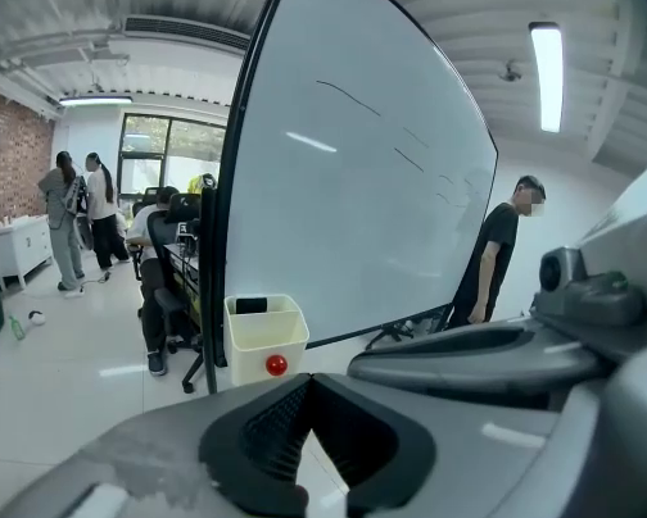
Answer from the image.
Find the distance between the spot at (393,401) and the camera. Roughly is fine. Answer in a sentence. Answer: Relative to the camera, the spot at (393,401) sits at a depth of 6 cm.
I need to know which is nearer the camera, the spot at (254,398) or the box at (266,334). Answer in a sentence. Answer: In the depth comparison of the spot at (254,398) and the box at (266,334), the closer one is the spot at (254,398).
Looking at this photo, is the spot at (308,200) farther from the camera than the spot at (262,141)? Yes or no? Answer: yes
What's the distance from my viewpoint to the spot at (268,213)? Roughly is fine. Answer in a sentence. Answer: The range from the camera to the spot at (268,213) is 28 cm.
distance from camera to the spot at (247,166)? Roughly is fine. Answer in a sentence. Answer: The camera's distance to the spot at (247,166) comes out to 24 cm.
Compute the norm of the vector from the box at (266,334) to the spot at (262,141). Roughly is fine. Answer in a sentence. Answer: Between the box at (266,334) and the spot at (262,141), the distance is 29 cm.
